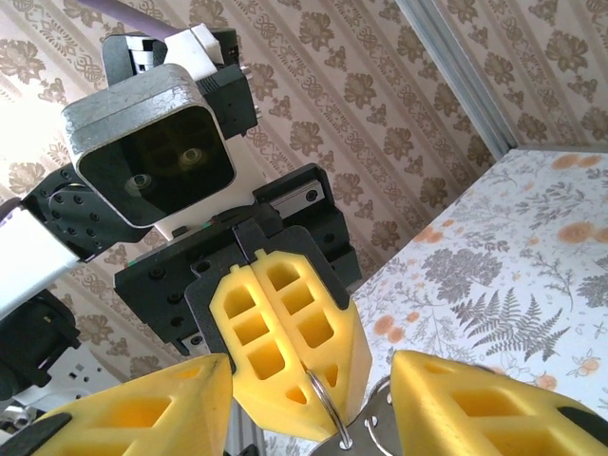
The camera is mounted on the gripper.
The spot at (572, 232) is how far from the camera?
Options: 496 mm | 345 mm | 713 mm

496 mm

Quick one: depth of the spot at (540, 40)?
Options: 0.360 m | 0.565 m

0.565 m

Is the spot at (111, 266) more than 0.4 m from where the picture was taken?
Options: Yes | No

Yes

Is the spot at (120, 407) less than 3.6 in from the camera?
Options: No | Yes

Yes

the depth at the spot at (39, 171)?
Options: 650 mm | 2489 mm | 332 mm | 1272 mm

650 mm

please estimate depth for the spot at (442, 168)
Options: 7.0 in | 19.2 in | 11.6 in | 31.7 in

31.7 in

